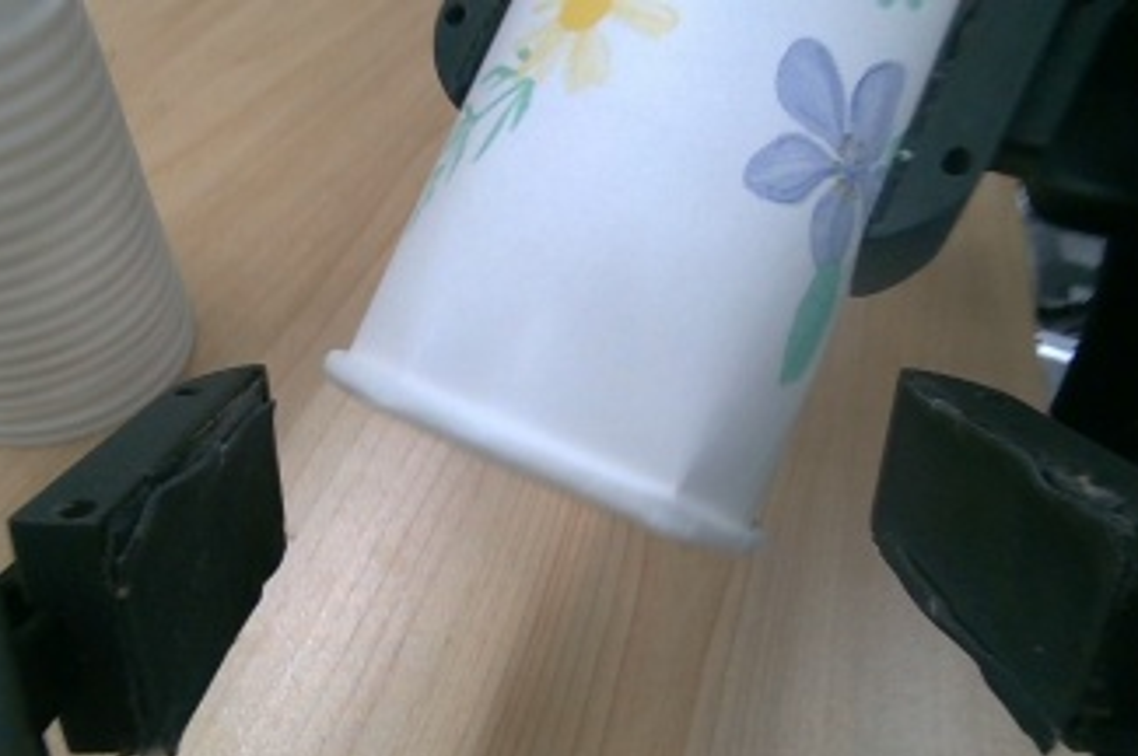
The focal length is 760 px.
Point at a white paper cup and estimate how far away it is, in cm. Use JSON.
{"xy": [597, 327], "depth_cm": 7.7}
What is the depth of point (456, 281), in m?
0.080
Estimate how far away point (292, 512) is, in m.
0.193
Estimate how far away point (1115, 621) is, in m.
0.067
